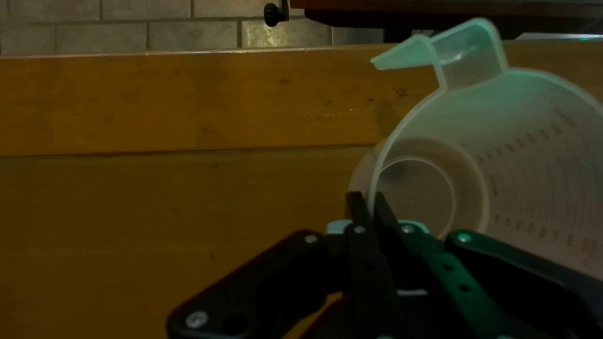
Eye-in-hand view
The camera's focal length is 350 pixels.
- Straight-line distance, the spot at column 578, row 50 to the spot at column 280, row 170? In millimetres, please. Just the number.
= 269
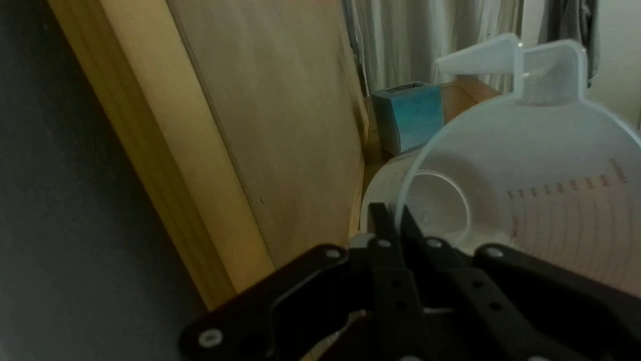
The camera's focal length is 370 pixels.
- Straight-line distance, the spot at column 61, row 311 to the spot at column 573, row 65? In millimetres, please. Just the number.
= 276
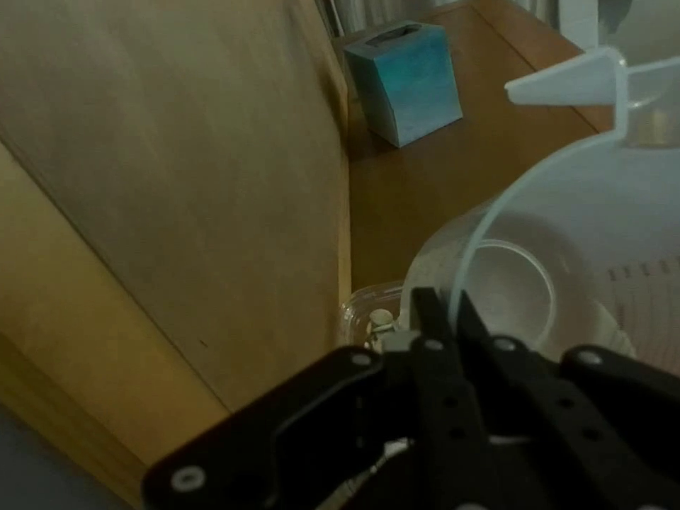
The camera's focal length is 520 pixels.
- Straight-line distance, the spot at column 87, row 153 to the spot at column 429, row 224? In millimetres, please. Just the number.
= 441
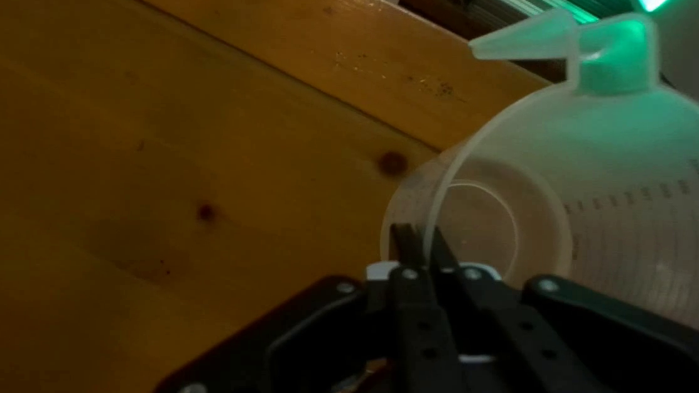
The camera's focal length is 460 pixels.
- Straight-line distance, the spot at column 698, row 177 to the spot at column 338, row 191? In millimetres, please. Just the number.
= 185
